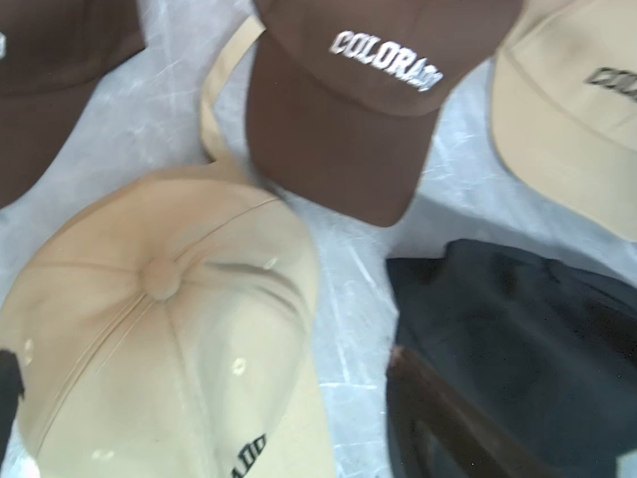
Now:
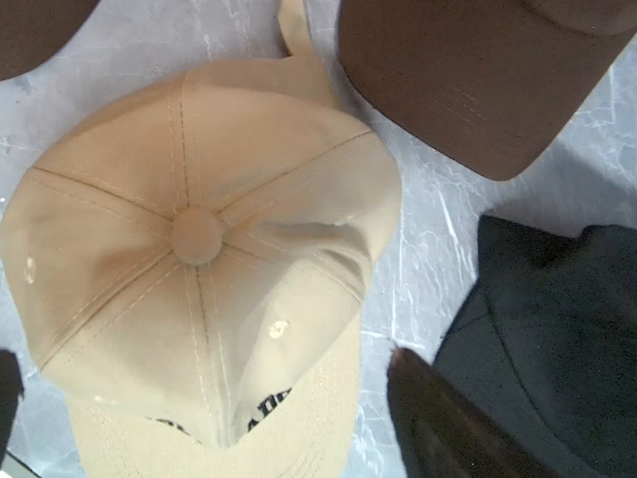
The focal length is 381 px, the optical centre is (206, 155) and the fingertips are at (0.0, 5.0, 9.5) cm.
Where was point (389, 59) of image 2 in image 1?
[285, 152]
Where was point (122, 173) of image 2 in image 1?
[101, 248]
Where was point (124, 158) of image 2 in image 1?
[101, 238]
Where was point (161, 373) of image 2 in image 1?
[147, 396]
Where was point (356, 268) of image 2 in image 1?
[291, 306]
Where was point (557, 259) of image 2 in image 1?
[434, 273]
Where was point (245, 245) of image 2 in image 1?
[197, 279]
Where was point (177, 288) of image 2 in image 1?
[152, 320]
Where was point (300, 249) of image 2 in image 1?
[239, 280]
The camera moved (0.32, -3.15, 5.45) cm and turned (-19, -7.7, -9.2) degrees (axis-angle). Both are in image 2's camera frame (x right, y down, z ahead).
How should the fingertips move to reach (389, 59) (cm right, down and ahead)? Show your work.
Same point in image 1: (285, 152)
Lens distortion: small
Corrected for the turn = (285, 152) rotated by (19, 7.7, 9.2) degrees = (357, 37)
Disparity in x = 357 - 389 = -32 px
Pixels from centre = 357 - 206 = 151 px
Depth = (focal length * move right - pixels from centre * move ahead) / disparity = (381 * 0.32 - 151 * 5.45) / (-32) = (121.92 - 822.95) / (-32) = -701.03 / (-32) = 21.9 cm
Right of the camera ≈ 10.6 cm
Down from the camera ≈ -5.1 cm
From the fingertips = (right, down, depth) - fingertips = (10.6, -5.1, 21.9) - (0.0, 5.0, 9.5) = (10.6, -10.1, 12.4) cm
Between the fingers? no
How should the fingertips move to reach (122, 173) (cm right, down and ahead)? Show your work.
Same point in image 1: (101, 248)
Lens distortion: small, but non-square pixels can throw off triangulation
Estimated depth ≈ 12.9 cm
Right of the camera = (x - centre x) * depth / focal length = (122 - 206) * 12.9 / 381 = -2.8 cm
Down from the camera = (y - centre y) * depth / focal length = (173 - 155) * 12.9 / 381 = 0.6 cm
From the fingertips = (right, down, depth) - fingertips = (-2.8, 0.6, 12.9) - (0.0, 5.0, 9.5) = (-2.8, -4.4, 3.4) cm
Between the fingers? no
